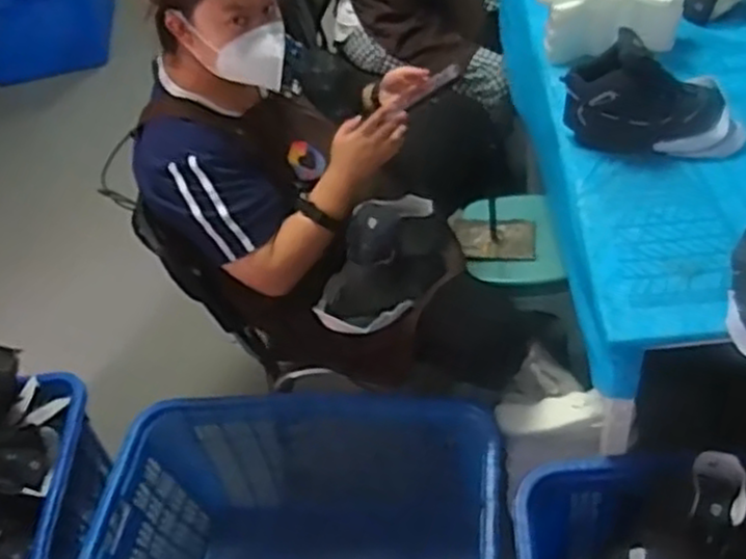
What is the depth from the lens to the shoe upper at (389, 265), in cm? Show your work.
Edge pixels: (373, 199), (373, 333)
True size parallel to the image plane ~ 24.3 cm
Size in pixels = 333 - 199 = 134 px
Focal length ~ 760 px
Distance = focal length * true size / size in pixels = 760 * 24.3 / 134 = 137.8 cm
